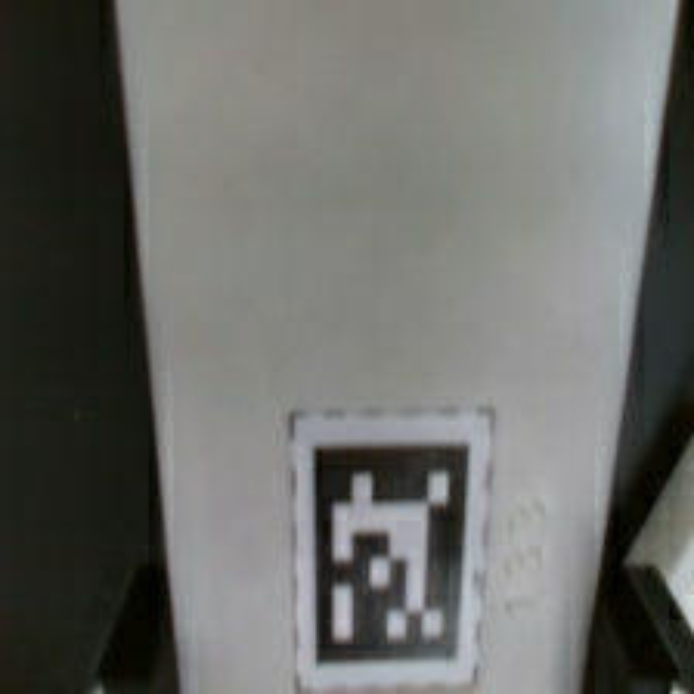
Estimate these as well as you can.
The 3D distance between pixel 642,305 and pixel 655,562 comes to four centimetres.
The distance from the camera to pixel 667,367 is twelve centimetres.
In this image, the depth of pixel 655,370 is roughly twelve centimetres.
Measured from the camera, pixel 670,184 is eleven centimetres away.
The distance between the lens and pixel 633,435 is thirteen centimetres.
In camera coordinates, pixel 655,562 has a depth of fourteen centimetres.
